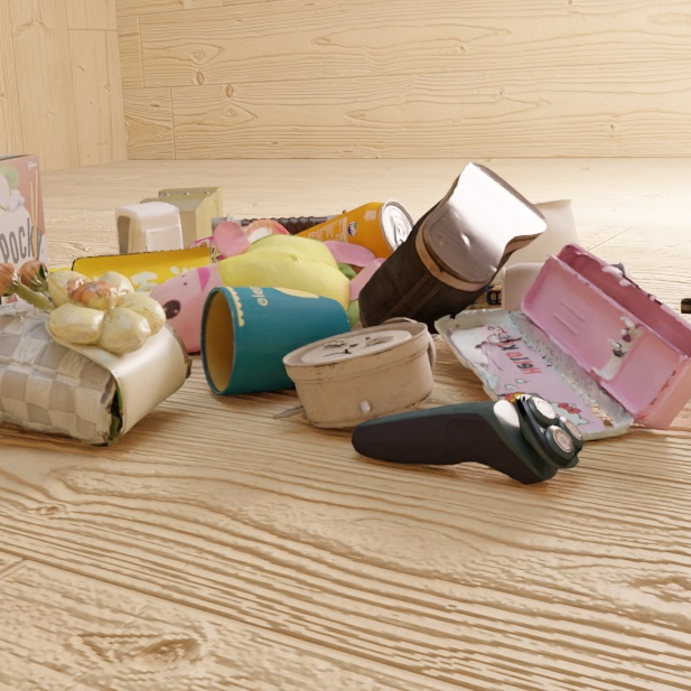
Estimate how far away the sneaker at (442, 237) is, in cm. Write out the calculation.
Opposite edges: (496, 174), (361, 326)
Actual size across the view ≈ 18.4 cm
Apparent size = √((496 − 361)² + (326 − 174)²) = 203 px
Focal length ≈ 1030 px
Depth = focal length × actual size ÷ apparent size = 1030 × 18.4 ÷ 203 = 93.4 cm
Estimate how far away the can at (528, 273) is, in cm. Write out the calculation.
Opposite edges: (490, 302), (622, 264)
Actual size across the view ≈ 12.7 cm
Apparent size = √((622 − 490)² + (302 − 264)²) = 137 px
Depth = focal length × actual size ÷ apparent size = 1030 × 12.7 ÷ 137 = 95.5 cm
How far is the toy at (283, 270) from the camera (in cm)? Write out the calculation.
Opposite edges: (166, 315), (382, 258)
Actual size across the view ≈ 20.8 cm
Apparent size = √((382 − 166)² + (315 − 258)²) = 223 px
Depth = focal length × actual size ÷ apparent size = 1030 × 20.8 ÷ 223 = 96.1 cm
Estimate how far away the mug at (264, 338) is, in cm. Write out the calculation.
Opposite edges: (201, 328), (351, 328)
Actual size across the view ≈ 12.1 cm
Apparent size = 351 − 201 = 150 px
Depth = focal length × actual size ÷ apparent size = 1030 × 12.1 ÷ 150 = 83.1 cm
